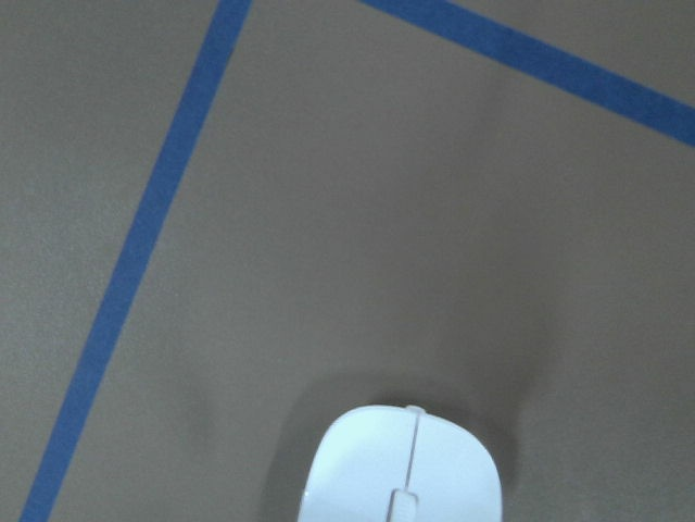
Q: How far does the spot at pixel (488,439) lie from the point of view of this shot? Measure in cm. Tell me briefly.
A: Roughly 16.9 centimeters.
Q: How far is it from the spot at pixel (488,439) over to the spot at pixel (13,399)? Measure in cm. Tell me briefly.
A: Looks like 17.5 centimeters.
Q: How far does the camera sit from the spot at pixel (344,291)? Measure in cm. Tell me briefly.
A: I'd estimate 17.0 centimeters.
